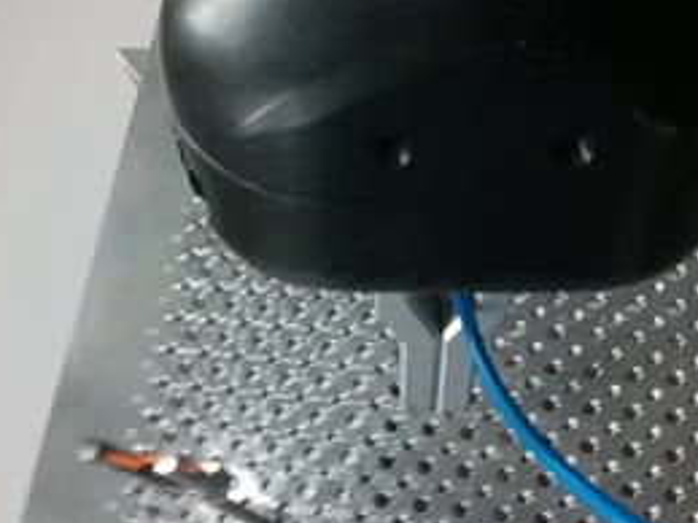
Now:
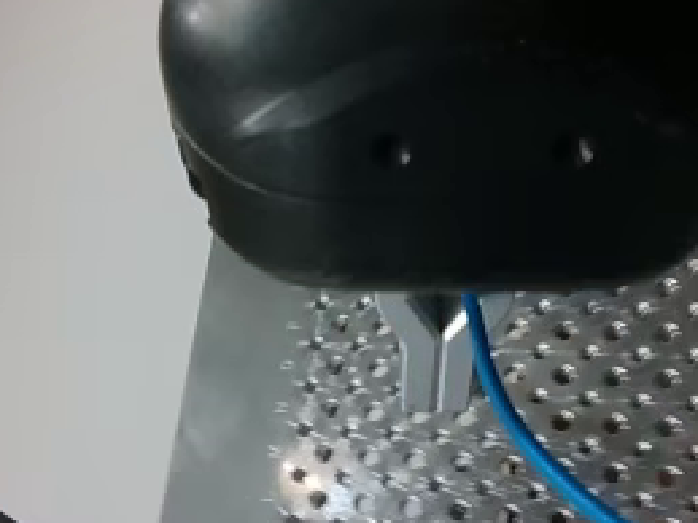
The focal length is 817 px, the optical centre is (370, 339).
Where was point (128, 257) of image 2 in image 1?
[32, 296]
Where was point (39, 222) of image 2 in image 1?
out of view
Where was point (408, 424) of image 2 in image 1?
out of view
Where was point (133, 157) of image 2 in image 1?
[44, 197]
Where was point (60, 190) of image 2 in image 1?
out of view
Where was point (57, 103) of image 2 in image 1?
out of view
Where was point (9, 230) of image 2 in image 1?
out of view
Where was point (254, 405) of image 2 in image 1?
out of view
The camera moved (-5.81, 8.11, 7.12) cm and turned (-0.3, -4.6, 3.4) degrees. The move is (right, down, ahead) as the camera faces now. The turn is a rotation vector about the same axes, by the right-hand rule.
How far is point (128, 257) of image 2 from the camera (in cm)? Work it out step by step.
Same point in image 1: (32, 296)
Lens distortion: small
Without the rotation = (32, 296) rotated by (0.3, 4.6, -3.4) degrees = (104, 311)
Shift in y = 311 - 257 = 54 px
Pixels from centre = 311 - 339 = -28 px
Depth = (focal length * move down - pixels from centre * move ahead) / shift = (817 * 8.11 - (-28) * 7.12) / 54 = (6625.87 - (-199.36)) / 54 = 6825.23 / 54 = 126.4 cm
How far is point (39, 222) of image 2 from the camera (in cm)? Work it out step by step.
Same point in image 1: out of view, so can't triangulate
Estimated depth ~ 135.3 cm
